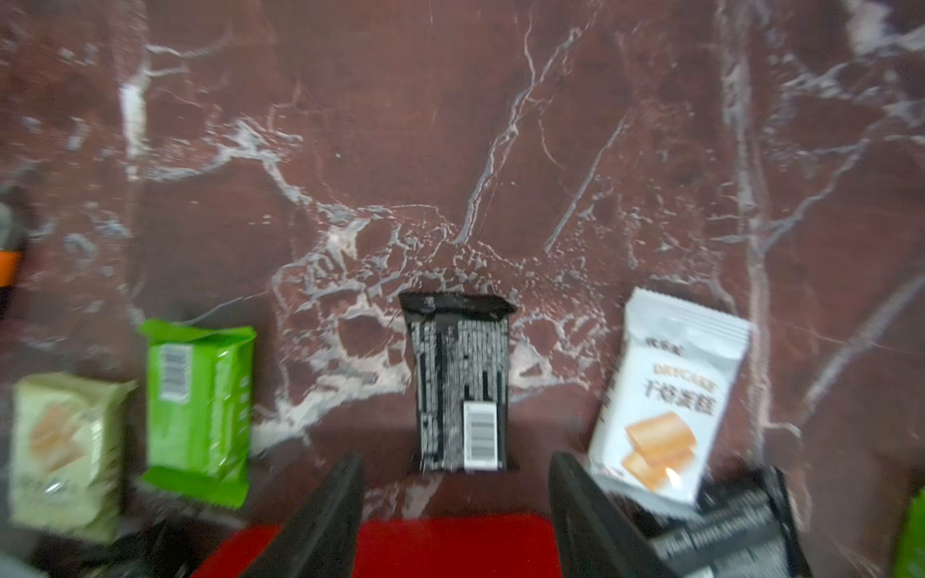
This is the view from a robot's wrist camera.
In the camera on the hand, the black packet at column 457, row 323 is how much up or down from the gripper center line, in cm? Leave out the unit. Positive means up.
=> 0.7
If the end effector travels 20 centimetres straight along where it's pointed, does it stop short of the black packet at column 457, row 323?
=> No
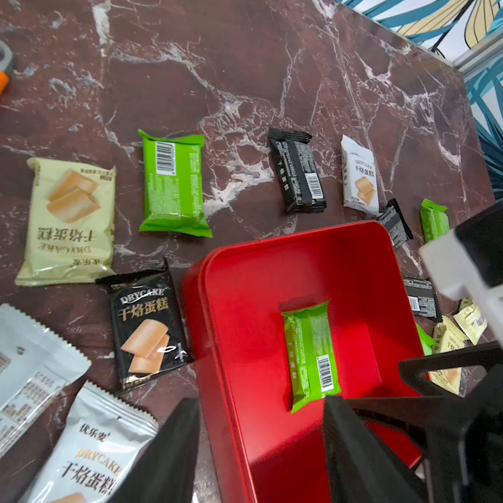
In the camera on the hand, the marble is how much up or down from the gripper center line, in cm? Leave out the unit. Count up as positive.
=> 11.0
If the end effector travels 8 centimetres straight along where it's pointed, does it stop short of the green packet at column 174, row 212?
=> Yes
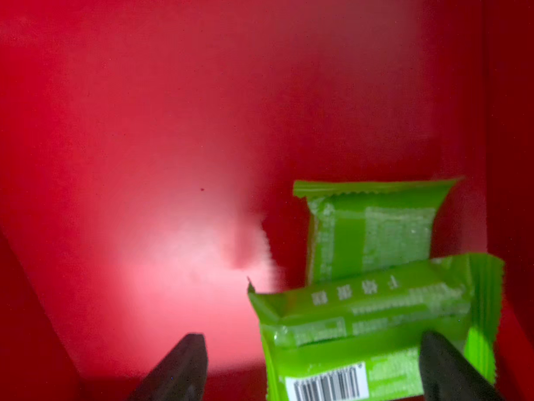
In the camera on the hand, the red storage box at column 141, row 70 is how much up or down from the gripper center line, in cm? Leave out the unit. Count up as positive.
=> 7.4
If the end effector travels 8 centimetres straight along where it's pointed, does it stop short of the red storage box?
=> No
